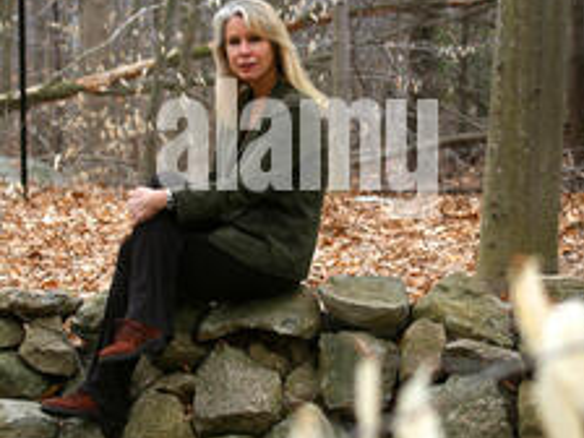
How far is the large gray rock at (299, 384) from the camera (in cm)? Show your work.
Opposite edges: (297, 366), (297, 407)
Actual span ~ 14.8 cm
Apparent span = 407 - 366 = 41 px
Focal length ~ 1060 px
Depth = focal length * actual span / apparent span = 1060 * 14.8 / 41 = 382.6 cm
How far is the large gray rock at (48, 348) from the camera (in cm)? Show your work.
Opposite edges: (18, 350), (77, 350)
Actual span ~ 21.7 cm
Apparent span = 77 - 18 = 59 px
Depth = focal length * actual span / apparent span = 1060 * 21.7 / 59 = 389.9 cm
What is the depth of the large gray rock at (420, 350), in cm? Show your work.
Opposite edges: (441, 324), (402, 382)
Actual span ~ 24.8 cm
Apparent span = sqrt((441 - 402)**2 + (382 - 324)**2) = 70 px
Depth = focal length * actual span / apparent span = 1060 * 24.8 / 70 = 375.5 cm
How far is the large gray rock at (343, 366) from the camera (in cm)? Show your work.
Opposite edges: (350, 332), (350, 419)
Actual span ~ 30.7 cm
Apparent span = 419 - 332 = 87 px
Depth = focal length * actual span / apparent span = 1060 * 30.7 / 87 = 374.0 cm
